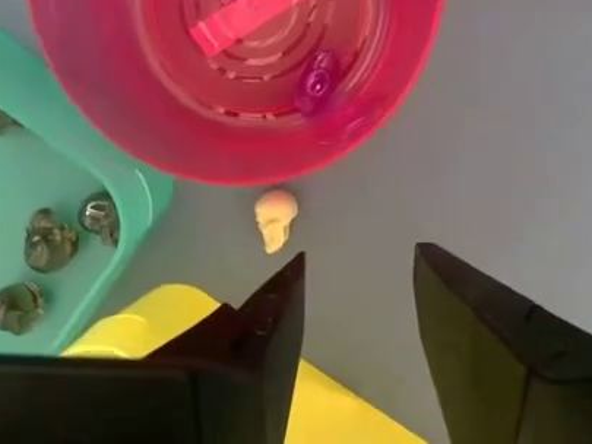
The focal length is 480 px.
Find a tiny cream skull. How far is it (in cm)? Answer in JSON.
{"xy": [276, 205], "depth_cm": 18.2}
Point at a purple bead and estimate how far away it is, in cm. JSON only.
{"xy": [319, 81], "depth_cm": 17.4}
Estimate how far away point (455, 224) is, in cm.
18.4
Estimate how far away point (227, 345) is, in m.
0.061
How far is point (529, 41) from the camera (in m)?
0.169
